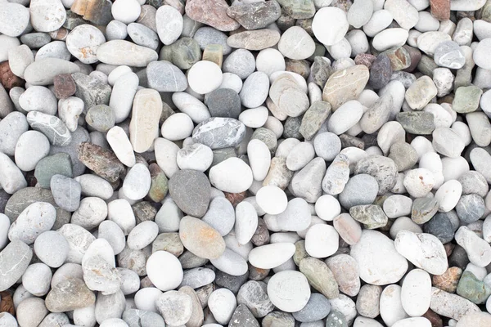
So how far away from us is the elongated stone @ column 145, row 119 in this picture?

From the look of it, the elongated stone @ column 145, row 119 is 26.6 inches from the camera.

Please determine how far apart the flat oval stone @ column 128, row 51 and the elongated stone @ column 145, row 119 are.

The distance from the flat oval stone @ column 128, row 51 to the elongated stone @ column 145, row 119 is 2.6 inches.

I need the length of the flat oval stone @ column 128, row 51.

The estimate for the length of the flat oval stone @ column 128, row 51 is 2.1 inches.

